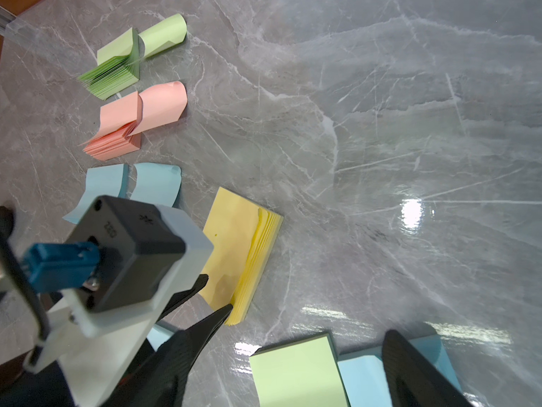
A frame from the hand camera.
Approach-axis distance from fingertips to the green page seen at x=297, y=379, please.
~5.6 cm
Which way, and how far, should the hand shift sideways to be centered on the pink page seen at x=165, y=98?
15.7 cm left
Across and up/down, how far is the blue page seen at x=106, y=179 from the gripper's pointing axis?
24.7 cm left and 2.4 cm down
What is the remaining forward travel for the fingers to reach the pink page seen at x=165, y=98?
~26.4 cm
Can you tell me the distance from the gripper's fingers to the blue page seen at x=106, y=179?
~34.5 cm
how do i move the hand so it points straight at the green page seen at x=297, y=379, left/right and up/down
0.8 cm right and 12.2 cm down
